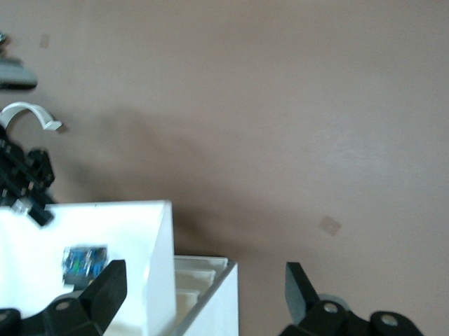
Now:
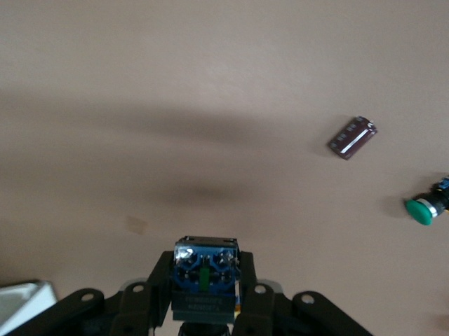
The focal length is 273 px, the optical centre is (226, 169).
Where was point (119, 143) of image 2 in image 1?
[336, 152]
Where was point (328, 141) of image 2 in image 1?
out of view
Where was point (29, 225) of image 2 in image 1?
[237, 207]
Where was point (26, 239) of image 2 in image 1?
[230, 218]
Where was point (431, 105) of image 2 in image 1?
out of view
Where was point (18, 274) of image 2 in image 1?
[212, 249]
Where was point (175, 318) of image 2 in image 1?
on the gripper
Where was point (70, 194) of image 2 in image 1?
[281, 188]
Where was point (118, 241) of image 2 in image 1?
[310, 238]
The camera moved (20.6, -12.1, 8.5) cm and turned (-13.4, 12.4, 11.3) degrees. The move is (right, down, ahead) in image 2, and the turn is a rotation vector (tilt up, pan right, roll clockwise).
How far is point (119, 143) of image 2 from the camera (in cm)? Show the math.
Match in image 1: (336, 152)
Lens distortion: small
Corrected for the turn = (336, 152) rotated by (13.4, -12.4, -11.3) degrees = (264, 73)
Parallax in x = 264 − 119 = 145 px
Pixels from centre = 264 − 226 = 38 px
Depth = (focal length × move right − pixels from centre × move ahead) / parallax = (273 × 20.6 − 38 × 8.5) / 145 = (5623.8 − 323) / 145 = 5300.8 / 145 = 36.6 cm
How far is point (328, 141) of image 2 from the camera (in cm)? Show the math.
Match in image 1: out of view, so can't triangulate
Depth ≈ 35.6 cm
